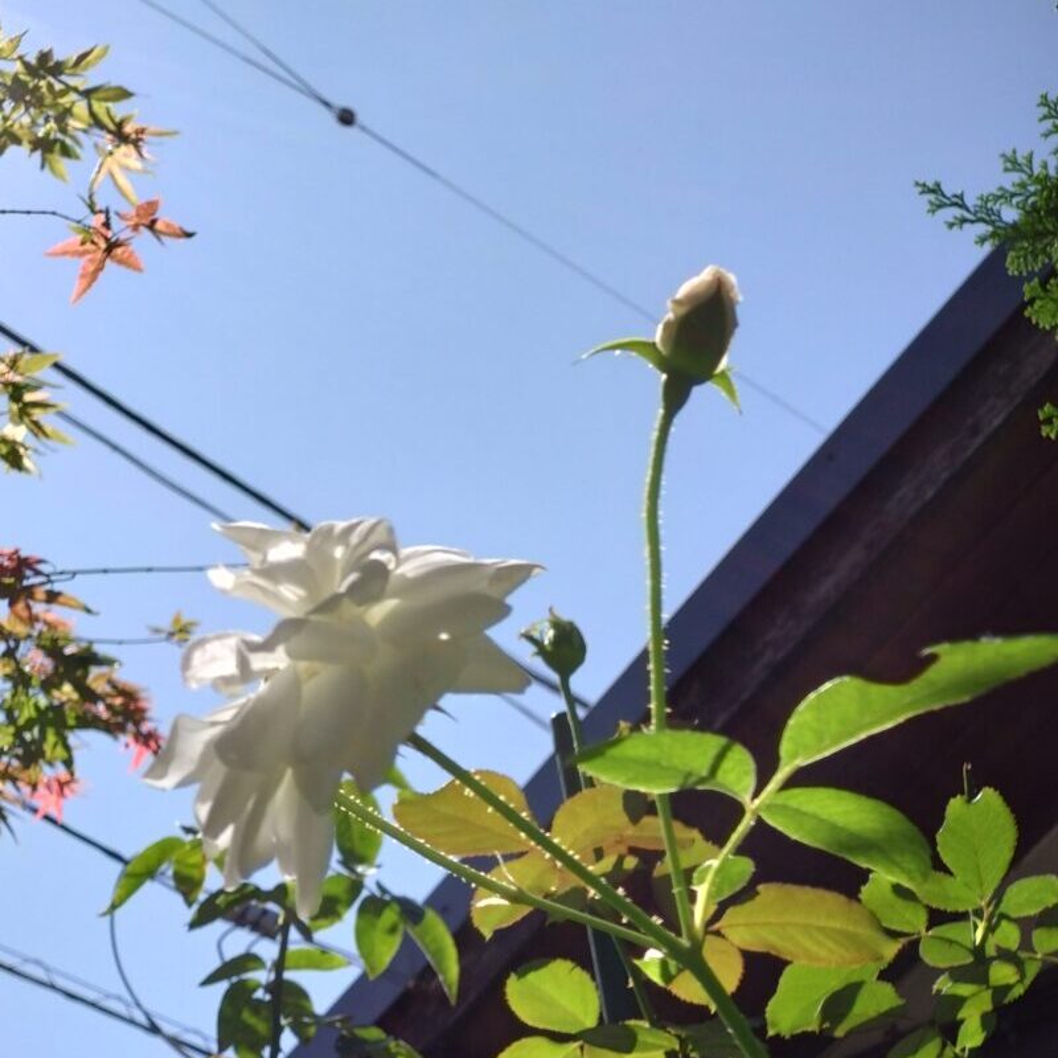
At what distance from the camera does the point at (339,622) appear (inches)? 19.7 inches.
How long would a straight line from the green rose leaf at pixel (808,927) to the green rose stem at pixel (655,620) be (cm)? Around 11.9 centimetres, point to point.
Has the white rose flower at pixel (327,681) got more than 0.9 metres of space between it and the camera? No
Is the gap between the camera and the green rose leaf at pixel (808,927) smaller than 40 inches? Yes
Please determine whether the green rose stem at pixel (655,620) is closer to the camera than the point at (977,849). Yes
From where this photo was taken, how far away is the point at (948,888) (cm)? The point at (948,888) sits about 61.1 centimetres away.
